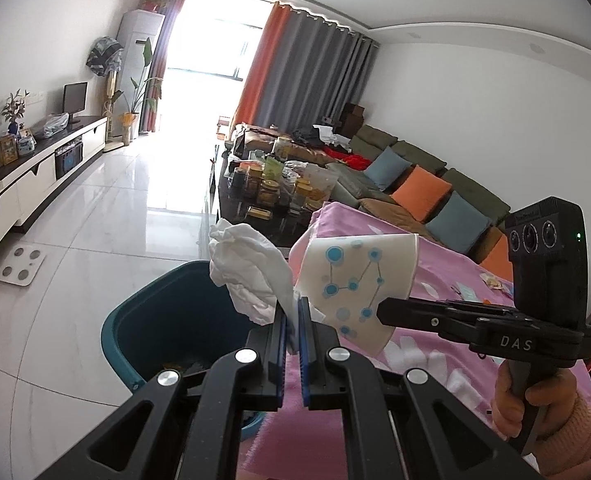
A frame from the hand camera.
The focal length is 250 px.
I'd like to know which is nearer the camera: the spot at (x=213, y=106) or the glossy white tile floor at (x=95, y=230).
The glossy white tile floor at (x=95, y=230)

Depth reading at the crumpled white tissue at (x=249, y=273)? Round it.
12cm

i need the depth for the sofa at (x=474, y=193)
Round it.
166cm

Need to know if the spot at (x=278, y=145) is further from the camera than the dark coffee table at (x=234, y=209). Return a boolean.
True

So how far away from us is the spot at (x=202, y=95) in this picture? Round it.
319cm

